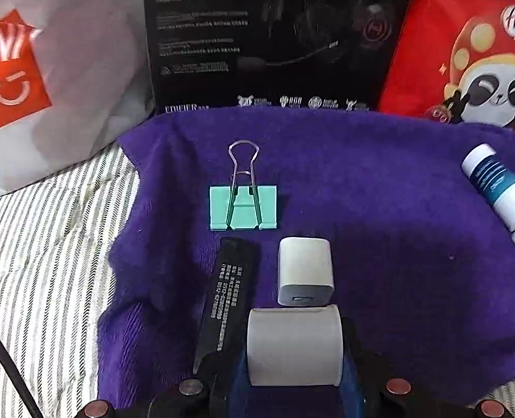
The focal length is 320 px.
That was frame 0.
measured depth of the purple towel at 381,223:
205 mm
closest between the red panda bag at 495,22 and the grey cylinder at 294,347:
the grey cylinder
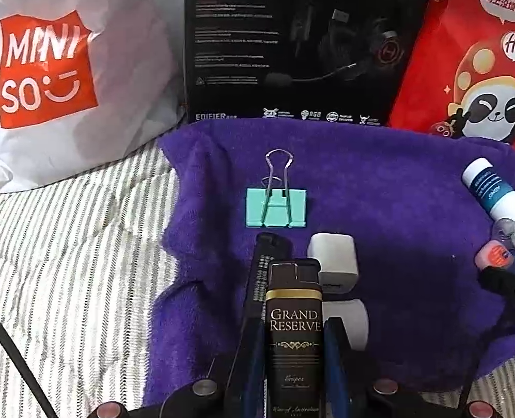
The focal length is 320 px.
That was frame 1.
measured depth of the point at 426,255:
215 mm
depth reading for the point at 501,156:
272 mm
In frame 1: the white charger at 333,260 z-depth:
178 mm
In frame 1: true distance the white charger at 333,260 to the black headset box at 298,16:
200 mm
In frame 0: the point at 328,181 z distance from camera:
229 mm
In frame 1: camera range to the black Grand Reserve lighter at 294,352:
106 mm
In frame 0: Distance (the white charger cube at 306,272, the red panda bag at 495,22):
276 mm
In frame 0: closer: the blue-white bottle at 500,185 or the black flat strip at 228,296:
the black flat strip
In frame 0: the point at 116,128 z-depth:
256 mm
